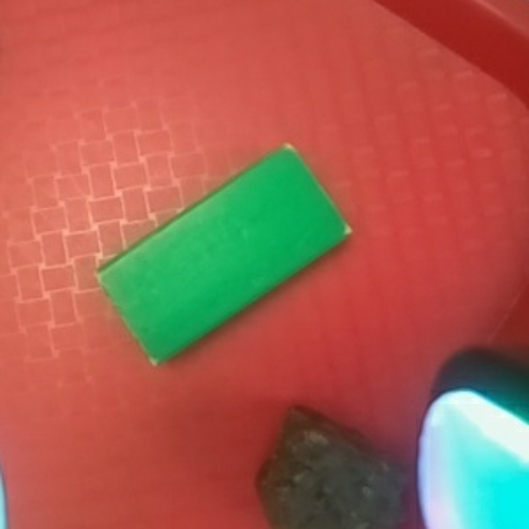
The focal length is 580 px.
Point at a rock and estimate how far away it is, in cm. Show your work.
Location: (334, 487)
Edges: (265, 460), (398, 526)
Apparent size = √((398 - 265)² + (526 - 460)²) = 148 px
True size ≈ 3.4 cm
Distance from the camera = focal length × true size / apparent size = 580 × 3.4 / 148 = 13.3 cm
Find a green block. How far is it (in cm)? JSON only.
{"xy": [224, 253], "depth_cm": 14.7}
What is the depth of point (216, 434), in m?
0.154
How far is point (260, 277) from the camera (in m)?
0.146
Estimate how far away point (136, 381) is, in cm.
15.6
